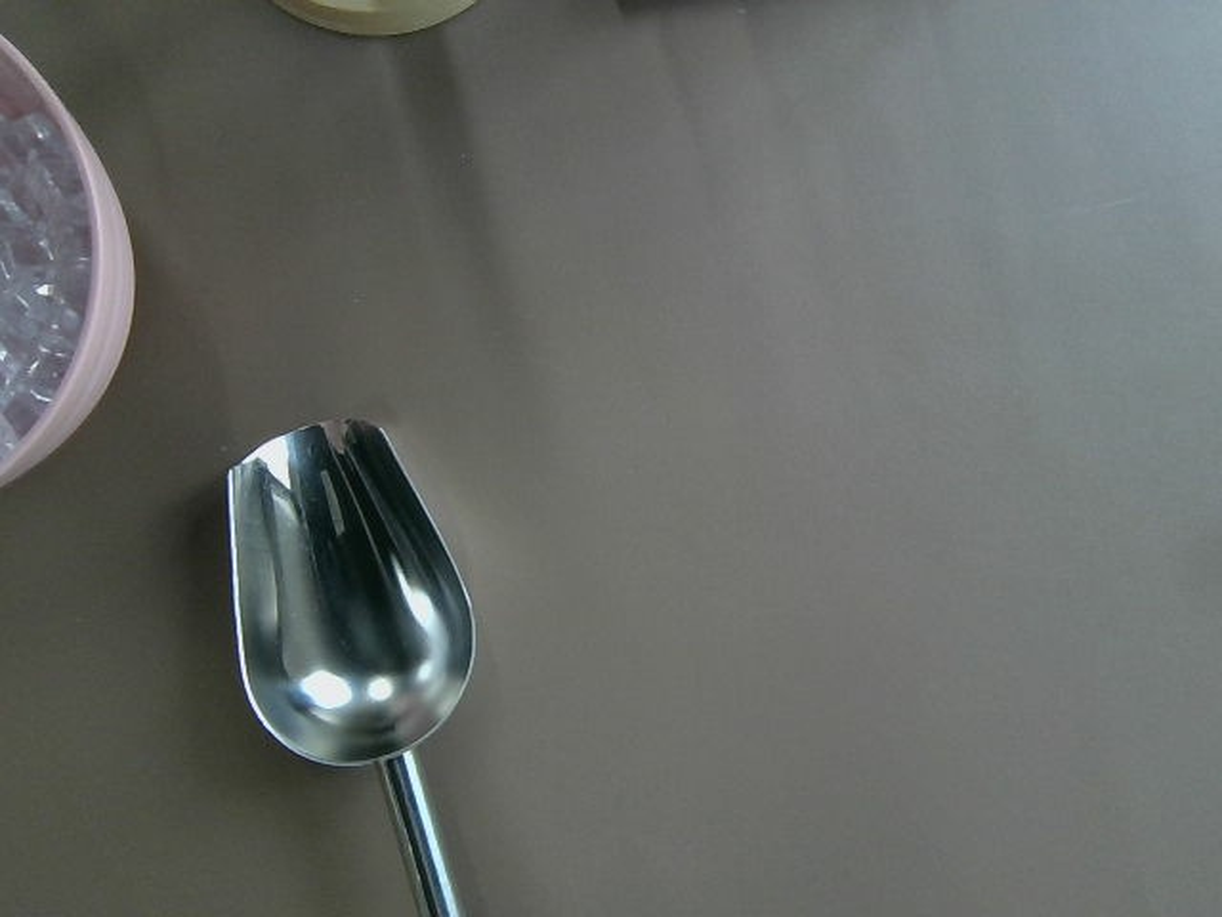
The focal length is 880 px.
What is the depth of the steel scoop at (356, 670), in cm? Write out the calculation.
Actual span ≈ 9.4 cm
Endpoints: (243, 679), (472, 662)
Apparent span = √((472 − 243)² + (679 − 662)²) = 230 px
Distance from the camera = focal length × actual span ÷ apparent span = 880 × 9.4 ÷ 230 = 36.0 cm
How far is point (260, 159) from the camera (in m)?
0.40
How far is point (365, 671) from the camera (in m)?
0.38
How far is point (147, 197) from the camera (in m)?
0.40
